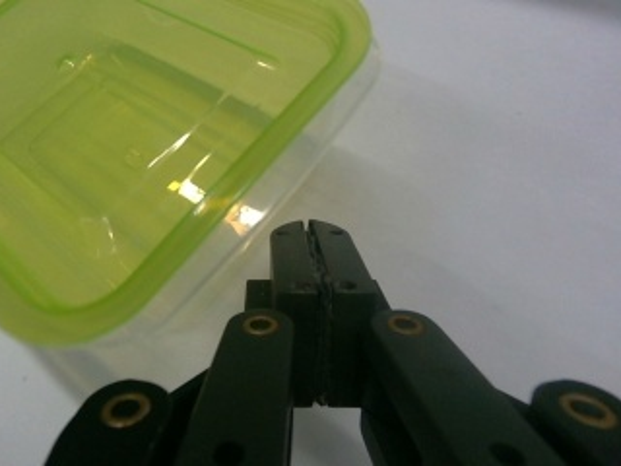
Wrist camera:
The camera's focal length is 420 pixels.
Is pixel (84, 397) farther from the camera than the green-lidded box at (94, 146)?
No.
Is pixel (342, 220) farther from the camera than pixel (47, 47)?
No.
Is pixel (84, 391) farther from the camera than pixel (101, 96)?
No.
